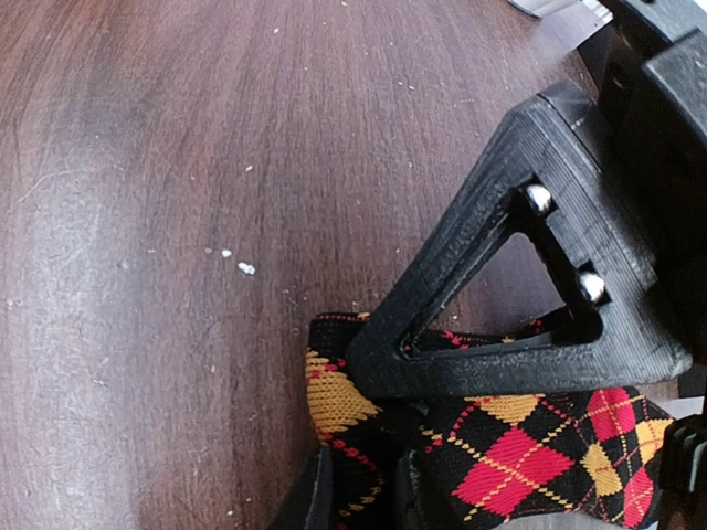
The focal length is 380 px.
[request] Compute the depth of point (293, 234) in camera coordinates. Measure in m.
[reply] roughly 0.111 metres
[request] Farther one, point (465, 262) or the sock seen at (518, 453)?
[reply] the sock seen at (518, 453)
[request] Give the depth of point (547, 200) relative to the camera. Measure in m.
[reply] roughly 0.068 metres
[request] How far off is point (420, 277) from whoever took this picture? Measure in m.
[reply] roughly 0.087 metres
[request] distance from camera to point (325, 126)? Measure in m.
[reply] roughly 0.128 metres
[request] Depth-wise, which is further back, point (356, 106) or point (95, 110)?
[reply] point (356, 106)
